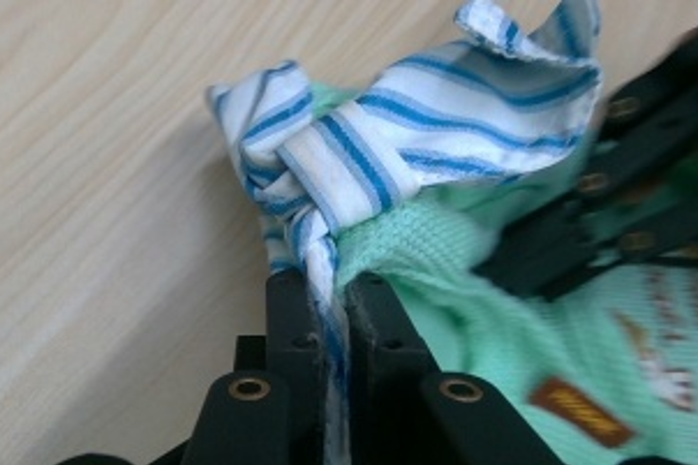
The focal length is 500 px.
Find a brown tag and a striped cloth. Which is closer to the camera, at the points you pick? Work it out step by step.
Brown tag: pixel (555, 396), depth ≈ 15.2 cm
Striped cloth: pixel (472, 114), depth ≈ 12.3 cm
Comparison: 12.3 < 15.2
Closer to the camera: striped cloth
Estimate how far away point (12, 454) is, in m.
0.134
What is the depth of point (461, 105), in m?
0.123
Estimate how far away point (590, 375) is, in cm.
15.9
